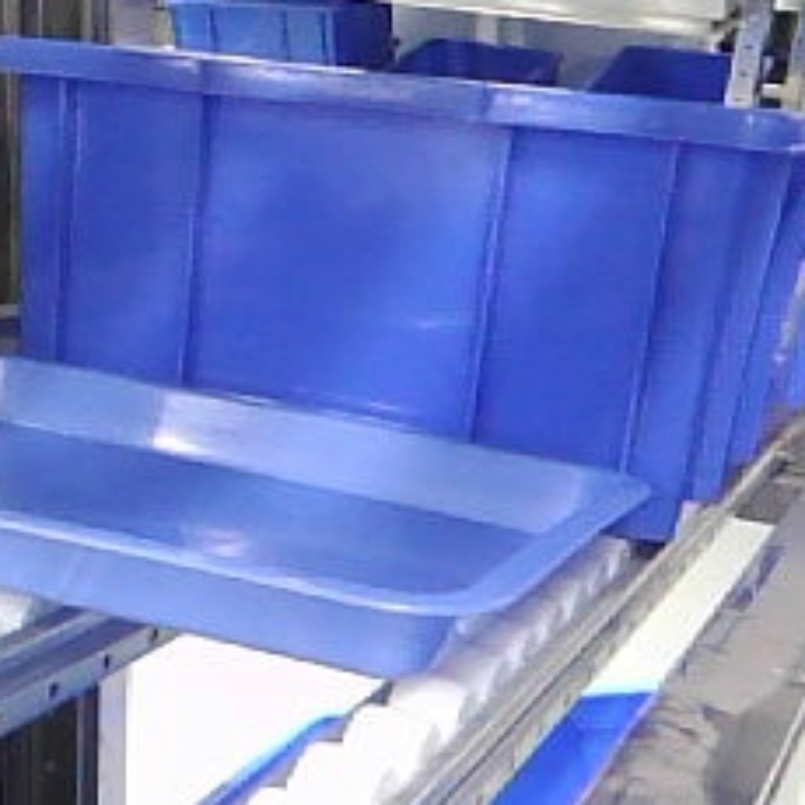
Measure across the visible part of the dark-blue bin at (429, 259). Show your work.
True size ≈ 14.2 cm
Edges: (413, 423), (447, 82)
Size in the image = √((447 − 413)² + (423 − 82)²) = 343 px
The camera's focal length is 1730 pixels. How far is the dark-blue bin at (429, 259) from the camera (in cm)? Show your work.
Depth = focal length × true size / size in the image = 1730 × 14.2 / 343 = 71.6 cm
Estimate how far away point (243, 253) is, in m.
0.772
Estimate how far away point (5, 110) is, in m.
0.926
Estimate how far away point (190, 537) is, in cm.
63.0
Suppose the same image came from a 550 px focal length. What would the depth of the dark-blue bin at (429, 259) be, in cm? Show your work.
Depth = focal length × true size / size in the image = 550 × 14.2 / 343 = 22.8 cm
